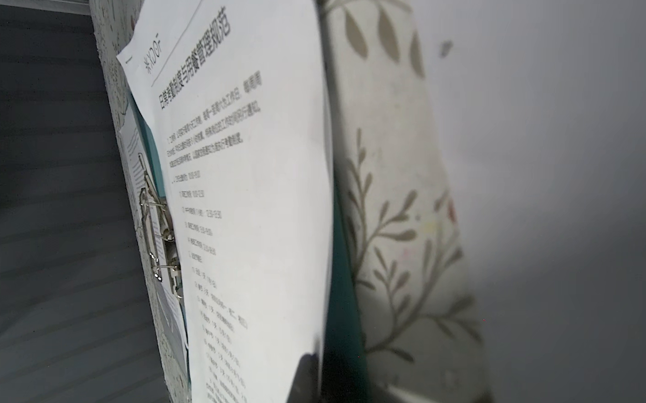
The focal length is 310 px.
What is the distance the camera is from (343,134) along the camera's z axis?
7.2 centimetres

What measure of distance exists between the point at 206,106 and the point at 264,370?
0.357ft

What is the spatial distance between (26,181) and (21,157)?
40 mm

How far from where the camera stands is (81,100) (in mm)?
583

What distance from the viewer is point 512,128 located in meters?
0.045

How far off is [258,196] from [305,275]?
0.103 ft

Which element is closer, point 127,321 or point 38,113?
point 38,113

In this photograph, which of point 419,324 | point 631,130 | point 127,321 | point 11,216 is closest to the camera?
point 631,130

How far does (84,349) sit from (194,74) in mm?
704

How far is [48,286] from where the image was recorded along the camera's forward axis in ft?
1.855

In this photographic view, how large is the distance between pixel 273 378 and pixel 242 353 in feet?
0.106

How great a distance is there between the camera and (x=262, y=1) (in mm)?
83

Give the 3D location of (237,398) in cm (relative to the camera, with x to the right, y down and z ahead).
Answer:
(-4.8, 10.2, 17.0)

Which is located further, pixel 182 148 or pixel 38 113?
pixel 38 113

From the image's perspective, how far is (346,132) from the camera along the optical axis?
7.2 centimetres

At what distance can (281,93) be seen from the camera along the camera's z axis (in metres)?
0.085

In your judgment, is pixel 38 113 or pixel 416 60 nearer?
pixel 416 60

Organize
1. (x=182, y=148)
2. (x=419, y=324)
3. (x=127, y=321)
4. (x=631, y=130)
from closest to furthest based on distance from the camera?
(x=631, y=130) < (x=419, y=324) < (x=182, y=148) < (x=127, y=321)

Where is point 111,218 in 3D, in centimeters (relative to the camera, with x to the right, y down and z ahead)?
(-42.9, 3.2, 61.9)

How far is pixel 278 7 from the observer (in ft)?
0.259

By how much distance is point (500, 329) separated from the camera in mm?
52

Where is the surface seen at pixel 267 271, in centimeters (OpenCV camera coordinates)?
(-2.1, 2.4, 11.3)
